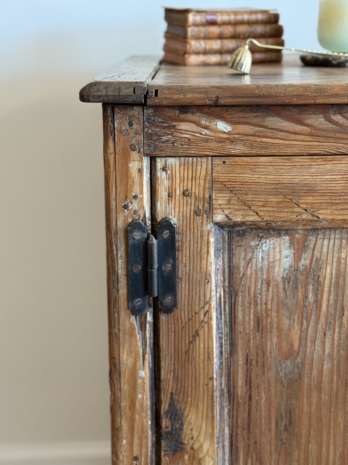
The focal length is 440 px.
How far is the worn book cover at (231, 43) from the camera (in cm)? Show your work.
Endpoints: (165, 41), (283, 45)
True size ≈ 21.3 cm
Apparent size = √((283 − 165)² + (45 − 41)²) = 118 px
Distance = focal length × true size ÷ apparent size = 440 × 21.3 ÷ 118 = 79.4 cm
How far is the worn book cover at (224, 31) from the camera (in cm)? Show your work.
Endpoints: (166, 31), (283, 31)
True size ≈ 21.1 cm
Apparent size = 283 − 166 = 117 px
Distance = focal length × true size ÷ apparent size = 440 × 21.1 ÷ 117 = 79.4 cm
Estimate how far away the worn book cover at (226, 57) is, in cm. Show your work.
Endpoints: (163, 58), (281, 58)
True size ≈ 21.4 cm
Apparent size = 281 − 163 = 118 px
Distance = focal length × true size ÷ apparent size = 440 × 21.4 ÷ 118 = 79.8 cm
